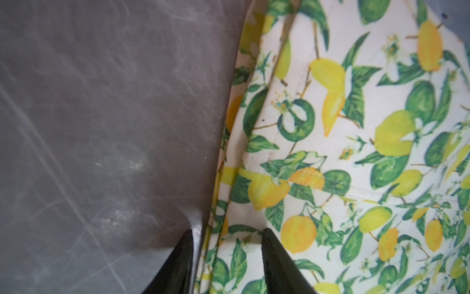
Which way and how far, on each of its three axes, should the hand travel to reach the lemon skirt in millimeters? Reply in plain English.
It needs 66 mm right, 34 mm up and 16 mm forward.
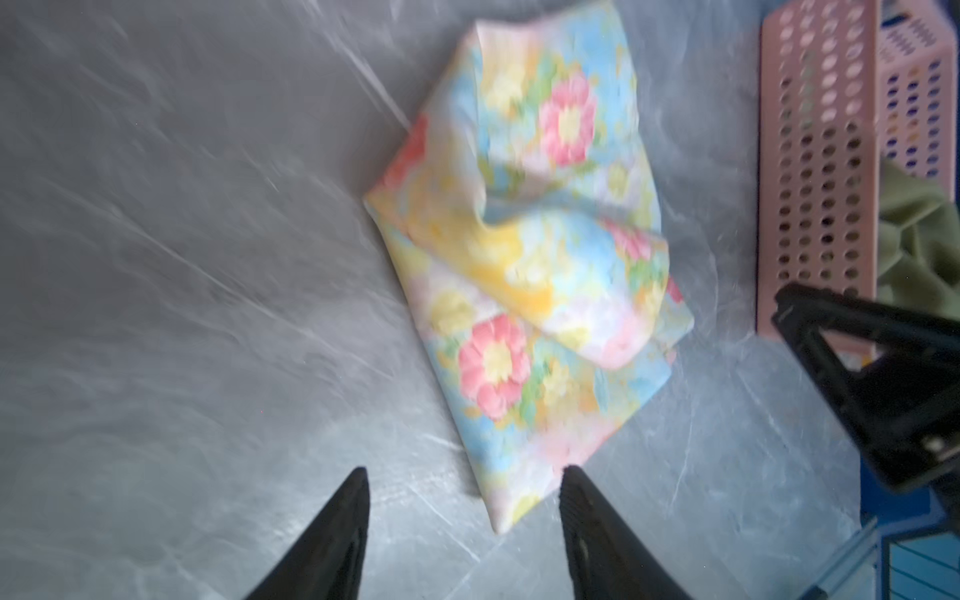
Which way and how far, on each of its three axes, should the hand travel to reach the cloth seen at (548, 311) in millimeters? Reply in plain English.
It needs 40 mm right, 8 mm up and 80 mm forward.
